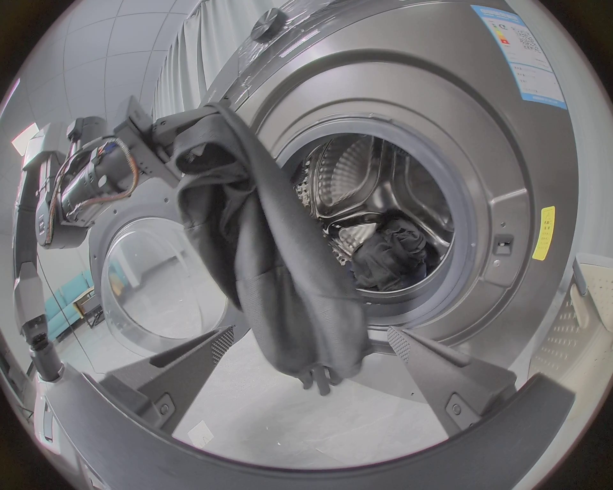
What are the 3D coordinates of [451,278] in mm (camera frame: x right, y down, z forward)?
(167, 40, 152)

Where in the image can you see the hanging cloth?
[288, 281]

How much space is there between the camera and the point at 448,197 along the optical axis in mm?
126

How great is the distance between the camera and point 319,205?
0.58 m

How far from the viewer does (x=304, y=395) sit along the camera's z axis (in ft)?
1.32

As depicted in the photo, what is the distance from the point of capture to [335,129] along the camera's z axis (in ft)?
0.53

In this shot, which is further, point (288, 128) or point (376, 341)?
point (376, 341)

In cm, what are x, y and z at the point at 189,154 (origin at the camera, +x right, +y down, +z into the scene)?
(-9.6, -7.3, 10.7)

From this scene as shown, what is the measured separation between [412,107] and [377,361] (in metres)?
0.42

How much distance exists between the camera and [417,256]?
0.34 meters

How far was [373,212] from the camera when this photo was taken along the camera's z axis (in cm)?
46.6

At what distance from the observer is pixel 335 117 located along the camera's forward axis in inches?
6.08

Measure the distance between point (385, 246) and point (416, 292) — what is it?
0.12 meters

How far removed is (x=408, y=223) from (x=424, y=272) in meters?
0.13

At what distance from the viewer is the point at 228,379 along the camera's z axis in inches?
19.44

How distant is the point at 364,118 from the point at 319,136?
0.184ft

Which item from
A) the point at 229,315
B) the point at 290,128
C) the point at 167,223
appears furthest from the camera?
the point at 229,315

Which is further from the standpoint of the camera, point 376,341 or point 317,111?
point 376,341
